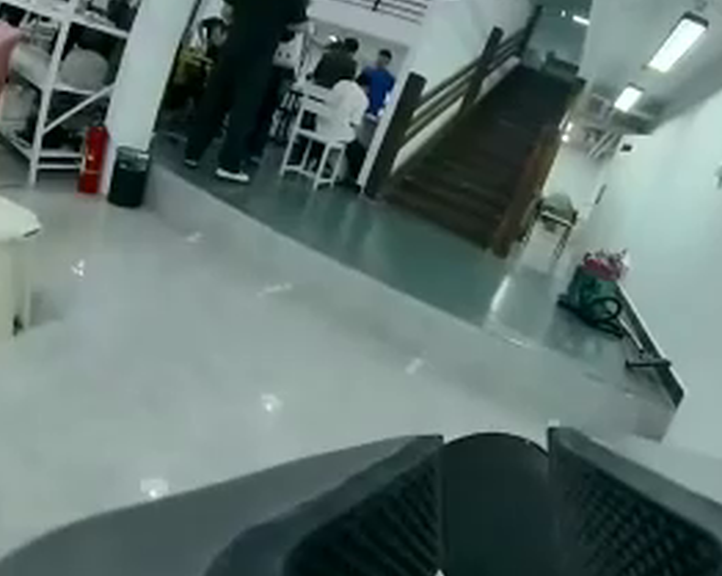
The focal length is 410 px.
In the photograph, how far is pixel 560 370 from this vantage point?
184.6 cm

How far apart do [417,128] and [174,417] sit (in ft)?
12.234

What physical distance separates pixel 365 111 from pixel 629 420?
11.619 ft

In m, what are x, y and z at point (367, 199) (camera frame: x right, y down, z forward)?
(0.047, -0.830, 3.949)

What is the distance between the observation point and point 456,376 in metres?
2.064

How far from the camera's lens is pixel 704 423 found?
1.372m

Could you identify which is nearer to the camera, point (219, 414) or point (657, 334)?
point (219, 414)

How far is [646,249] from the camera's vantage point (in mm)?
3113

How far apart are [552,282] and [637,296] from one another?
29.64 inches

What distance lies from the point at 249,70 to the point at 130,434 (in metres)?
2.267

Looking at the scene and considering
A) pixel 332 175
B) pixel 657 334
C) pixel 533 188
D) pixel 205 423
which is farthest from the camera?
pixel 332 175

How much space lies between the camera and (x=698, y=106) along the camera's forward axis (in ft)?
9.240

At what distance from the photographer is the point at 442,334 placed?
206.4 centimetres

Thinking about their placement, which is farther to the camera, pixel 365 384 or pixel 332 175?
pixel 332 175

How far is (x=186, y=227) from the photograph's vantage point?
8.745 feet

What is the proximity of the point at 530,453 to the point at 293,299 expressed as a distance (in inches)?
79.14

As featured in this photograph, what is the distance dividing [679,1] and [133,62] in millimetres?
3960

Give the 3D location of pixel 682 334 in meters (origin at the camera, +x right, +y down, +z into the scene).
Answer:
(1.770, 0.325, 1.890)

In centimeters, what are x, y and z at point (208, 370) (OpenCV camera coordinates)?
(-57.2, 30.8, 161.1)

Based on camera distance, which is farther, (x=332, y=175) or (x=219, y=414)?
(x=332, y=175)

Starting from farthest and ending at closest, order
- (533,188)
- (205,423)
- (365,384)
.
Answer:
(533,188) > (365,384) > (205,423)

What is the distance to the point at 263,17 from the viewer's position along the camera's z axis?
241.0cm

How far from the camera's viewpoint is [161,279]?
2.077m
